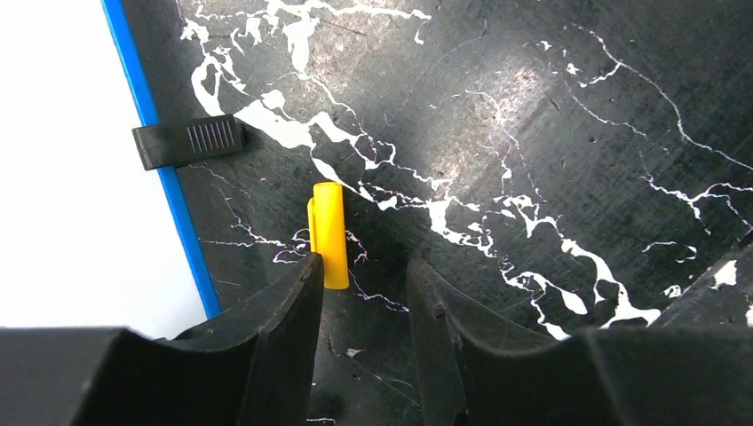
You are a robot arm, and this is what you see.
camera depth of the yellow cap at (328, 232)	14.8 cm
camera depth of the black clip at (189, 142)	12.1 cm
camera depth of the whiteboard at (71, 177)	10.6 cm
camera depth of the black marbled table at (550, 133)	14.7 cm
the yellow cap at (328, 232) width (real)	1.5 cm
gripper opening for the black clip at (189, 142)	1.3 cm
